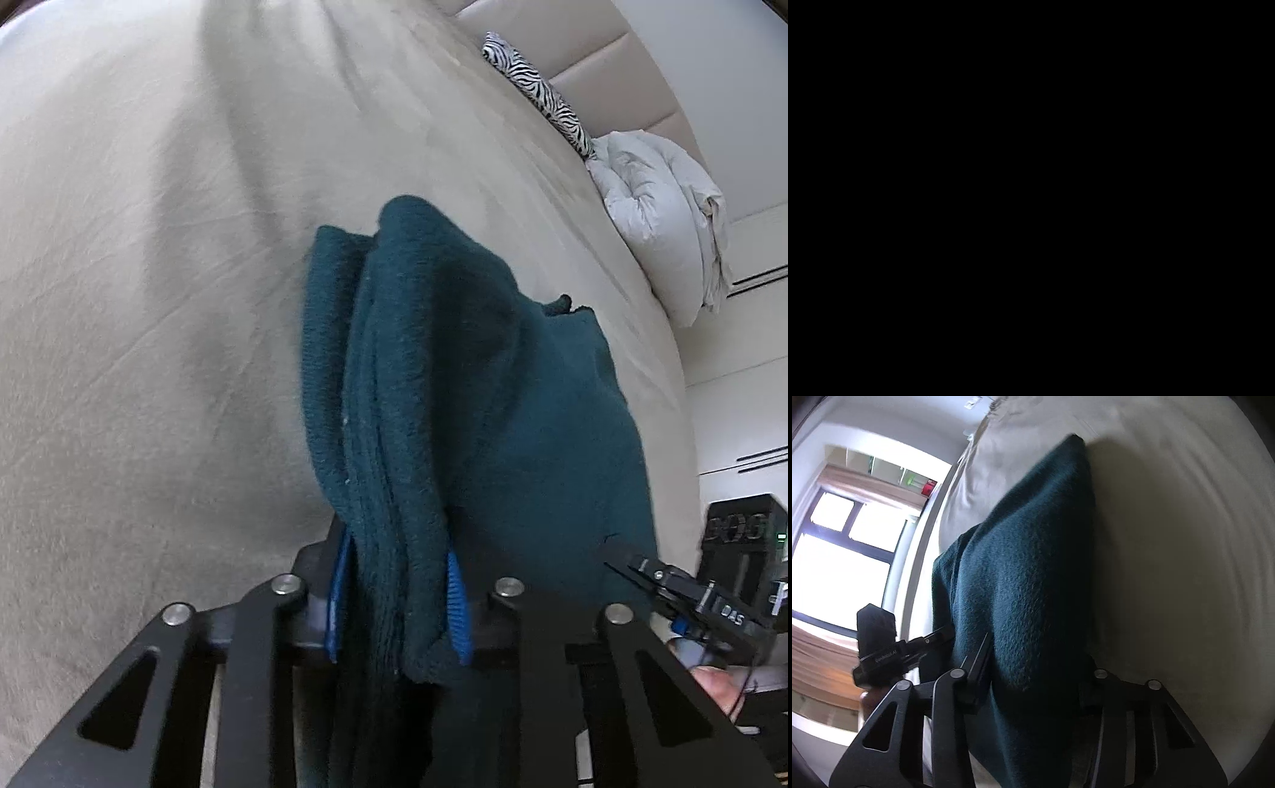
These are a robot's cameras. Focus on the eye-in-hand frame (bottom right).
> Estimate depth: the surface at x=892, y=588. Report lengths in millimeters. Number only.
1787
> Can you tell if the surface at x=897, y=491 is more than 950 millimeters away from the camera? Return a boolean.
True
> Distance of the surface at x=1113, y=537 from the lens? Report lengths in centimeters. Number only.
14.6
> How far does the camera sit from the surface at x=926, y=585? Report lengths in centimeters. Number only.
49.8
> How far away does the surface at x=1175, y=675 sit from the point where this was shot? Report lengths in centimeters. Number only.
8.8
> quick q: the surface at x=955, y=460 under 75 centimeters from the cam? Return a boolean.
False
